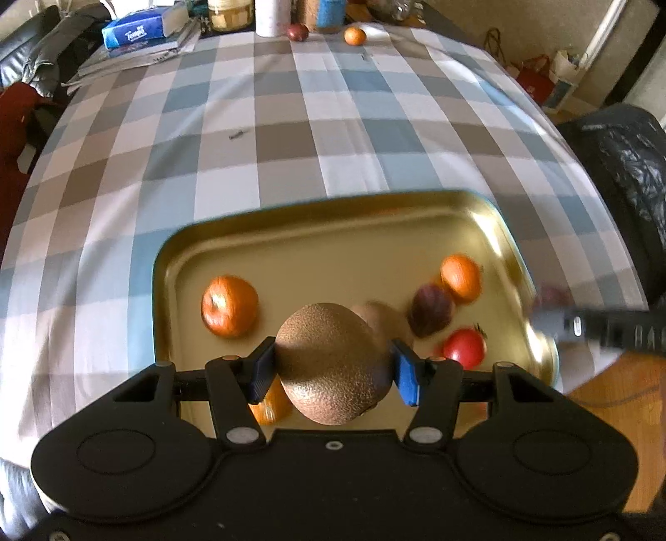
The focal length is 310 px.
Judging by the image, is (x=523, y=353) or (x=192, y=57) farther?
(x=192, y=57)

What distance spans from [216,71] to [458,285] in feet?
1.462

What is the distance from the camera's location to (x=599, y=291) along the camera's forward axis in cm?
29.0

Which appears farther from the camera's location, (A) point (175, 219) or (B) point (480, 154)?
(B) point (480, 154)

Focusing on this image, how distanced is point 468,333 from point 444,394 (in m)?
0.160

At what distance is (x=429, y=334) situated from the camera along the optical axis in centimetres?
23.5

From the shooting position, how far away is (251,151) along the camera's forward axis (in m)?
0.308

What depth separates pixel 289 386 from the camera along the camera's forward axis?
0.412ft

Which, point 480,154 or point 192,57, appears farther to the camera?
point 192,57

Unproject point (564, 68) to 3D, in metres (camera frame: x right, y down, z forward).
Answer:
(1.667, -1.489, 1.431)

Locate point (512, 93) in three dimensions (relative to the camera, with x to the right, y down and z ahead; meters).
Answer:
(0.341, -0.344, 0.458)

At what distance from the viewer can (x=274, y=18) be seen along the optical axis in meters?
0.406

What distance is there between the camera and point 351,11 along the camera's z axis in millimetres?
502

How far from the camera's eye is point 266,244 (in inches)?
10.19

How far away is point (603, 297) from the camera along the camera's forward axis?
287 mm

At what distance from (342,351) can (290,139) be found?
272 millimetres

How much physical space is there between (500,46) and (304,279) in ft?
7.246
